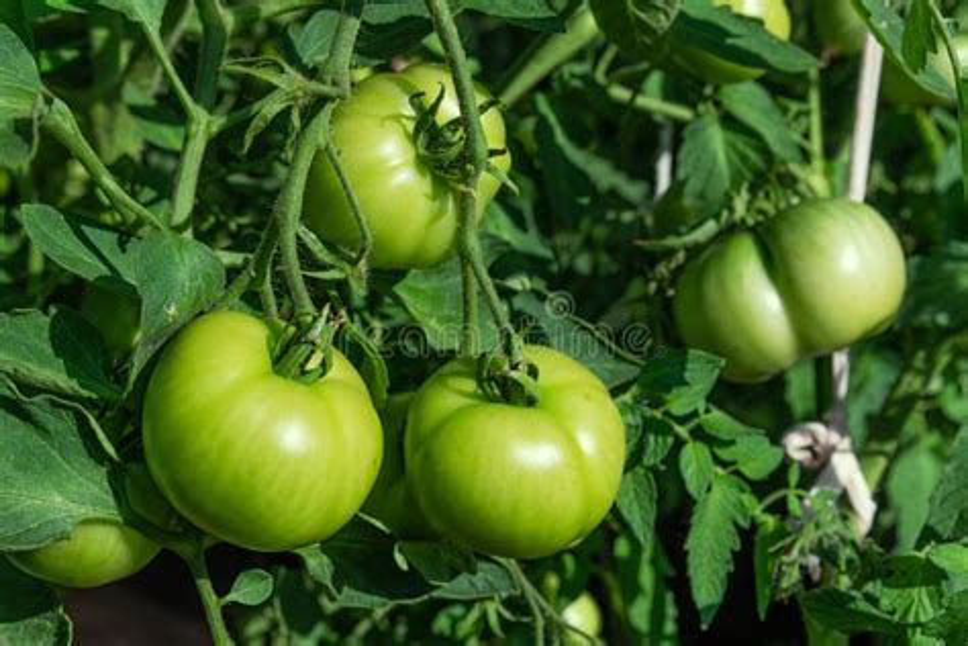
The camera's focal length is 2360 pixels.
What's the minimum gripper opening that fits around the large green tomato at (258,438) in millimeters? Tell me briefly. Something like 76 millimetres.
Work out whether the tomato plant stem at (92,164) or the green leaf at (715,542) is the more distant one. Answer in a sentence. I'd go with the green leaf.
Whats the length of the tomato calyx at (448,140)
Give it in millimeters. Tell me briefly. Best guess, 48 millimetres.
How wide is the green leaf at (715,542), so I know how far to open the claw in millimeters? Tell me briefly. Close to 21 millimetres.
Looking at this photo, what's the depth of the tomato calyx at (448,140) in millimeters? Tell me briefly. 801 millimetres from the camera.
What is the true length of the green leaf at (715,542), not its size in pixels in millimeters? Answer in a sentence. It's 62 millimetres long.
